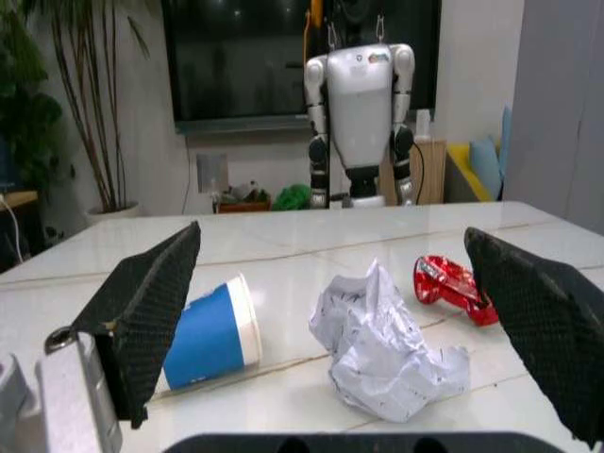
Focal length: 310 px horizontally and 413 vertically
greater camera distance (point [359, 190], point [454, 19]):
point [454, 19]
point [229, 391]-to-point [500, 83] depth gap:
1.92 m
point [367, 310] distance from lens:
0.30 m
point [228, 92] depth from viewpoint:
2.31 m
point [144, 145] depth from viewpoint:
2.54 m
